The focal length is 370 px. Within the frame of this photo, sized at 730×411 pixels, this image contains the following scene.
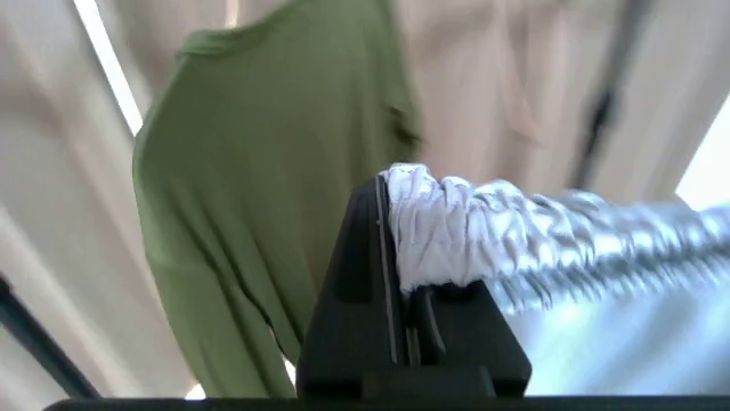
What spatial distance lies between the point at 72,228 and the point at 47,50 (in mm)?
271

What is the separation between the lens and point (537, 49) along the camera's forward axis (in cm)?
61.8

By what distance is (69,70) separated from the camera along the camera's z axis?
44.5 cm

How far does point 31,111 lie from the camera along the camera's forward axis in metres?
0.46

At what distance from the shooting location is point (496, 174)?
2.440 feet

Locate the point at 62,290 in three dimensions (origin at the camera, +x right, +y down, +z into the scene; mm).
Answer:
(-496, 141, 610)

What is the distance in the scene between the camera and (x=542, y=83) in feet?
2.15

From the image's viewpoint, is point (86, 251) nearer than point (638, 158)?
Yes

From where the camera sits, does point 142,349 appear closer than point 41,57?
No

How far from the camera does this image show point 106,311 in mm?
668

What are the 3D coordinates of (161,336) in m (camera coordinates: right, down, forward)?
(-0.410, 0.269, 0.758)

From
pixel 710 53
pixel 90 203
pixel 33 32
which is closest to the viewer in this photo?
pixel 33 32

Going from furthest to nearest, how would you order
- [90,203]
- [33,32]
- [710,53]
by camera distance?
[710,53]
[90,203]
[33,32]

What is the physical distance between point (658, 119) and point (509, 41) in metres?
0.42

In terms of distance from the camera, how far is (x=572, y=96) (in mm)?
682

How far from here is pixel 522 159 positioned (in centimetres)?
73.7

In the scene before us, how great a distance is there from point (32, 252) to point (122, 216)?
14.2cm

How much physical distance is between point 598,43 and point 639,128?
23.9cm

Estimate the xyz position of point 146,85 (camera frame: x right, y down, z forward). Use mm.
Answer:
(-280, -157, 482)

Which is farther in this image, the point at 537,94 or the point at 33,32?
the point at 537,94

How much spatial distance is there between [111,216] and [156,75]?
0.24 m

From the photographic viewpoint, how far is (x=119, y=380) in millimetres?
764

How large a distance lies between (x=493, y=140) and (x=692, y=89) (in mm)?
438
